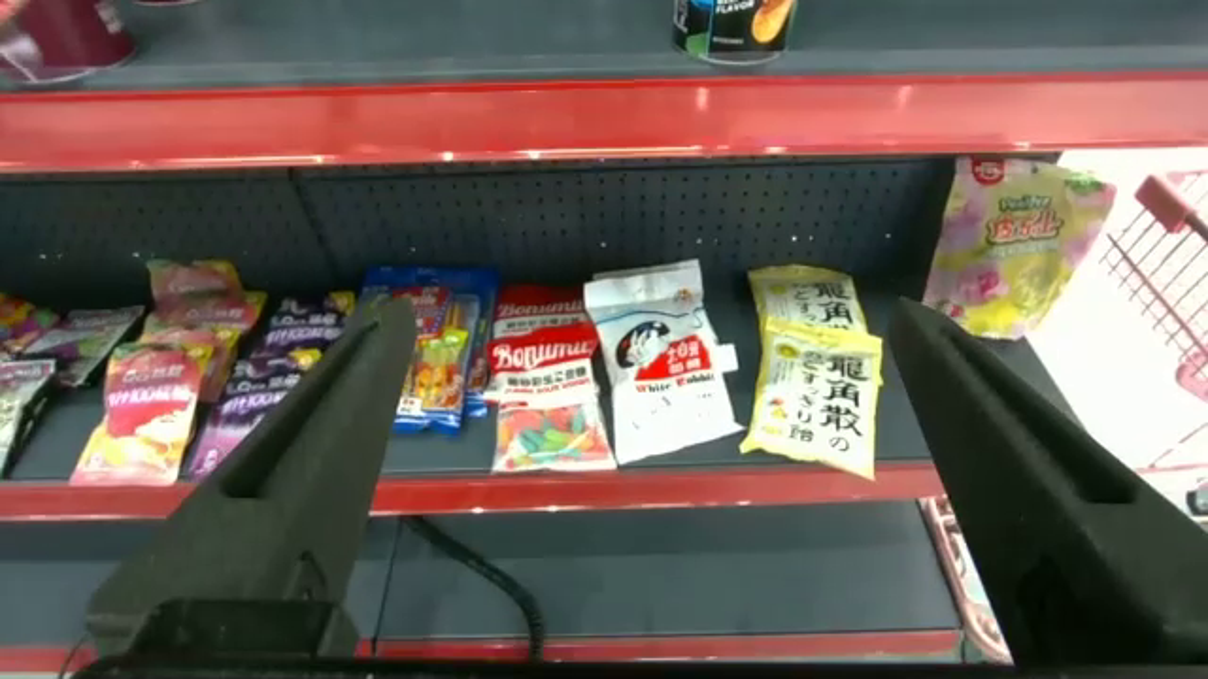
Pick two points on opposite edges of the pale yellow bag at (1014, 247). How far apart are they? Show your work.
True size ≈ 15.3 cm
Edges: (941, 230), (1078, 263)
Apparent size = √((1078 - 941)² + (263 - 230)²) = 141 px
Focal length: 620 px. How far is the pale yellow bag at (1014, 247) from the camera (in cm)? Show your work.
Depth = focal length × true size / apparent size = 620 × 15.3 / 141 = 67.3 cm
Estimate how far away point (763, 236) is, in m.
0.787
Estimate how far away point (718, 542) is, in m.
0.991
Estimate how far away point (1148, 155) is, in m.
0.639
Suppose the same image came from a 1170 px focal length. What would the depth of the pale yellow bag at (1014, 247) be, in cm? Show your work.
Depth = focal length × true size / apparent size = 1170 × 15.3 / 141 = 127.0 cm
